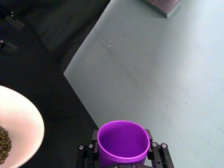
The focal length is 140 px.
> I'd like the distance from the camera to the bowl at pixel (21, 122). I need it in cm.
The bowl at pixel (21, 122) sits about 21.7 cm away.
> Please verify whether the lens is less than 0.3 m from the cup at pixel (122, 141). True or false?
True.
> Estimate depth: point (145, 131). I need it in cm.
14.5 cm, roughly.
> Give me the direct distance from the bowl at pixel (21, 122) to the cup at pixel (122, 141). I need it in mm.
167 mm
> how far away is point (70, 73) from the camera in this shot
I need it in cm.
Maybe 92.3 cm.
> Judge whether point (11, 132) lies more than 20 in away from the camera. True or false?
False.
